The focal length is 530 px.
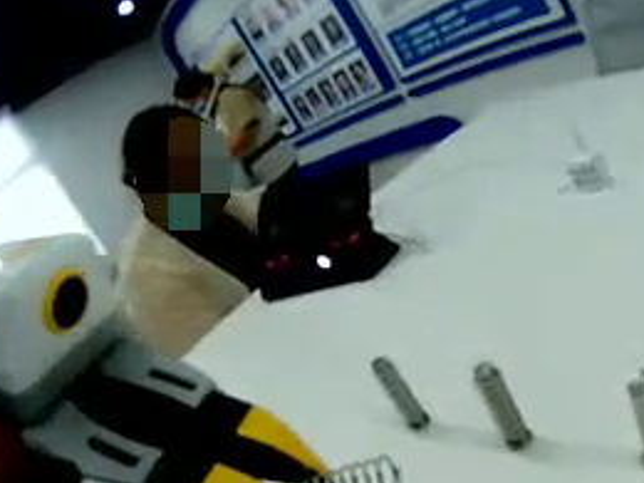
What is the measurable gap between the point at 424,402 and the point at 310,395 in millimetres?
134

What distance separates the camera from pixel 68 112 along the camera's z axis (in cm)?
416.4

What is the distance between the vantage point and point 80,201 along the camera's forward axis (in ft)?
13.72

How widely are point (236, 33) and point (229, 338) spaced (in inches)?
136.33

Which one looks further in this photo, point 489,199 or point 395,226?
point 395,226

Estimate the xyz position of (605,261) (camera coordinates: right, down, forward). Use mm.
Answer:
(226, 8, 376)

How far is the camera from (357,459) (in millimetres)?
334

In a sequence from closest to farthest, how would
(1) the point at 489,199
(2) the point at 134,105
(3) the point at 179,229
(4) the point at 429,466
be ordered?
(4) the point at 429,466
(1) the point at 489,199
(3) the point at 179,229
(2) the point at 134,105

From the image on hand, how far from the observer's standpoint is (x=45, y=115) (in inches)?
160.13

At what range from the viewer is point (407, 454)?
310 millimetres

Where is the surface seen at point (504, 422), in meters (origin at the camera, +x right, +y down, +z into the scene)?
(0.098, 0.096, 0.256)

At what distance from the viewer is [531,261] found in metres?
0.44

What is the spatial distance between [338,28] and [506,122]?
229.7 cm

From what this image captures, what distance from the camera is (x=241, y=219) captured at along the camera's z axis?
1.08 meters

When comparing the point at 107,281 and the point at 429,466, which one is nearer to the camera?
the point at 107,281

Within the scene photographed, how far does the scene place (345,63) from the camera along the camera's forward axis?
10.346 ft

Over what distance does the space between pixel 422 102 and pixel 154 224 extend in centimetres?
225.8

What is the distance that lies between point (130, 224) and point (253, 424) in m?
4.49

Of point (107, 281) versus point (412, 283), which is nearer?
point (107, 281)

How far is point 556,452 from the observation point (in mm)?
242

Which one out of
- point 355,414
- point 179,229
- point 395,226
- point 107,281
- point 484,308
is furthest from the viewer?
point 179,229

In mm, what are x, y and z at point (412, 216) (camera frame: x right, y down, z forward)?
(129, -37, 746)

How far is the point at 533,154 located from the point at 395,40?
2.30 meters
